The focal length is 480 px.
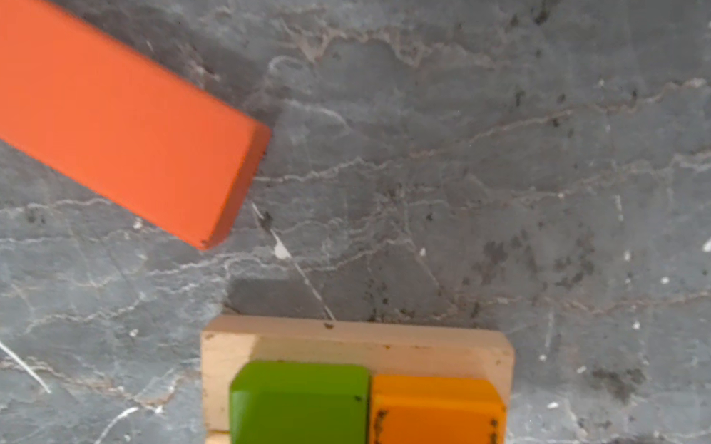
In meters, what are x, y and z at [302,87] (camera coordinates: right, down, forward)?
(-0.013, -0.029, 0.121)

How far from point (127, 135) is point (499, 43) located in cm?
8.7

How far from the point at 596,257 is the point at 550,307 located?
0.016 metres

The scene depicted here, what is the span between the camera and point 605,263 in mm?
120

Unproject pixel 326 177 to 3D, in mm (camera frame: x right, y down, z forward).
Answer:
(-7, -10, 122)

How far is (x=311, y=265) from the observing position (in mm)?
125

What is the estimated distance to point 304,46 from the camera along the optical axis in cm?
12.0

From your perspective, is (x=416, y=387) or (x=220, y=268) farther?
(x=220, y=268)

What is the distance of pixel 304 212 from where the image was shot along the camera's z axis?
0.123m

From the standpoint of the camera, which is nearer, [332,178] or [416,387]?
[416,387]

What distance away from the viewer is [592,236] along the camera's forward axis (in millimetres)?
120

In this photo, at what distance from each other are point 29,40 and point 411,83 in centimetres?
8.3

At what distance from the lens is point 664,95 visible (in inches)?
4.57

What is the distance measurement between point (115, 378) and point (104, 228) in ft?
0.128

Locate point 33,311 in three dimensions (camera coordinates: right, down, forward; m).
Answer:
(-0.087, 0.023, 0.130)

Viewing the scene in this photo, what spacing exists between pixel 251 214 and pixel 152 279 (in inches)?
1.24

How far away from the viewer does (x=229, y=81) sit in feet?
0.400

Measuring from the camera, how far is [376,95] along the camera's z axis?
4.72 inches

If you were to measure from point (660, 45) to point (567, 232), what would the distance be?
4.4 cm

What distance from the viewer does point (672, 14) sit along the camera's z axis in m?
0.115
